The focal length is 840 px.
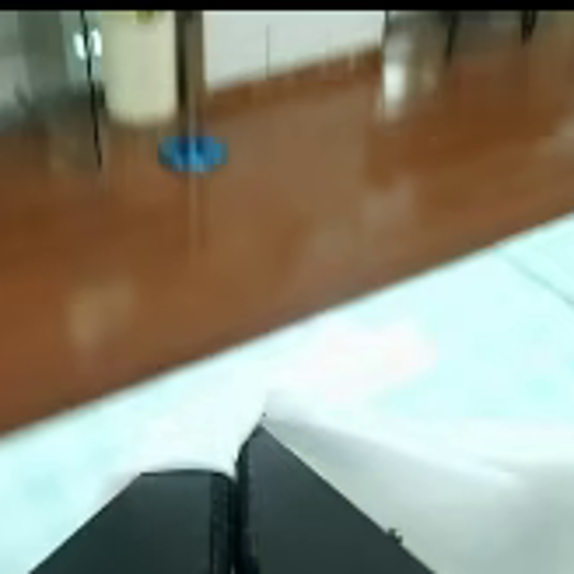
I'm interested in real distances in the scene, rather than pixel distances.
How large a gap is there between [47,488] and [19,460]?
0.05m

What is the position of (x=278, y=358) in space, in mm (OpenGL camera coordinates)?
(-10, -85, -993)

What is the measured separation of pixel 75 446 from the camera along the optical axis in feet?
2.83

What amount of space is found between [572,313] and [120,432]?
1.975 feet

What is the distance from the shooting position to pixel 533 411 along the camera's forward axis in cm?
95.9

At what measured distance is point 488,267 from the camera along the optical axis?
117.0cm

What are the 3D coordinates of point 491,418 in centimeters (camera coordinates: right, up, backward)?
(22.8, -14.7, -94.5)

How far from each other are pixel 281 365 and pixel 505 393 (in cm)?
26.0

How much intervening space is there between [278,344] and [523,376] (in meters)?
0.29

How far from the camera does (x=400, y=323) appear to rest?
106.3 cm

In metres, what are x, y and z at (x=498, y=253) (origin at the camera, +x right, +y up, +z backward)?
(0.296, 0.046, -1.199)

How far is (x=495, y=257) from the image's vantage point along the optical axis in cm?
119.1

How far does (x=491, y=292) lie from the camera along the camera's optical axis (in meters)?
1.13

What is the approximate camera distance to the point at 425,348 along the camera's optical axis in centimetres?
103.0

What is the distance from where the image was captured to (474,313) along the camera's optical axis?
109.3 cm

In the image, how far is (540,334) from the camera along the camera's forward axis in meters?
1.07
